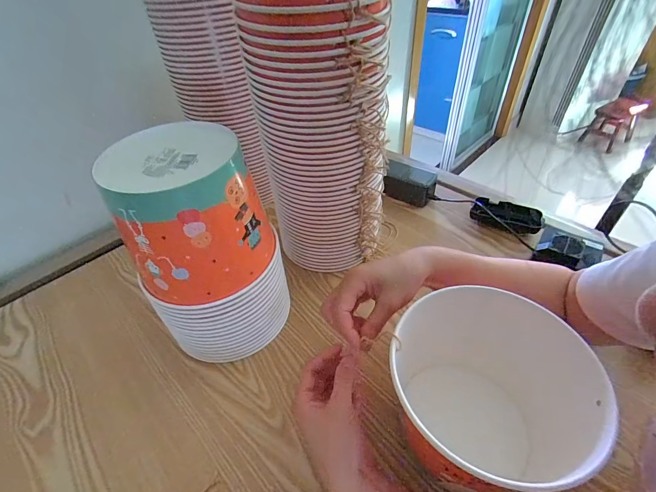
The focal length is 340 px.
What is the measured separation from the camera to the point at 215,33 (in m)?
0.462

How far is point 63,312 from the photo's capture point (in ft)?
1.635

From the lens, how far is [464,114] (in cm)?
209.3

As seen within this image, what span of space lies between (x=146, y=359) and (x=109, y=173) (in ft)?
0.871

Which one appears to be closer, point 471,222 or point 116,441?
point 116,441

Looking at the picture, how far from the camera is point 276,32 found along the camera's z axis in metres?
0.303

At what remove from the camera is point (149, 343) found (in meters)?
0.456

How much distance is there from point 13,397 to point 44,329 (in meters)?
0.100

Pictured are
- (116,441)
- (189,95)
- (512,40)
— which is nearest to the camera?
(116,441)

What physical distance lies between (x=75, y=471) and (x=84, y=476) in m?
0.012

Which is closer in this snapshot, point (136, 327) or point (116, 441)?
point (116, 441)

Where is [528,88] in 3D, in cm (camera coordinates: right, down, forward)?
(140.8, -110.5, 236.2)

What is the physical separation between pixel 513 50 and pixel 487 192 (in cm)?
188.9

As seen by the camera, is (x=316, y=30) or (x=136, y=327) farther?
(x=136, y=327)

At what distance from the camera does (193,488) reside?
32.8 cm

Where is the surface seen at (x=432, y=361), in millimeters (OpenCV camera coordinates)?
(123, 136, 393)

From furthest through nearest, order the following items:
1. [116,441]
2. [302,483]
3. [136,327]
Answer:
[136,327], [116,441], [302,483]

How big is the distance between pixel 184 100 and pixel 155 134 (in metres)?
0.257

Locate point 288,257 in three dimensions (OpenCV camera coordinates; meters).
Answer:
(-0.062, 0.019, 0.536)

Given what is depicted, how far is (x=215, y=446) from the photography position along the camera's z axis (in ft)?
1.168

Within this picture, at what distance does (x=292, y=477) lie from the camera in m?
0.333

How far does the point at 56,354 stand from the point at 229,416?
26.6 cm

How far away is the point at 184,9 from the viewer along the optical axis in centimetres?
45.3
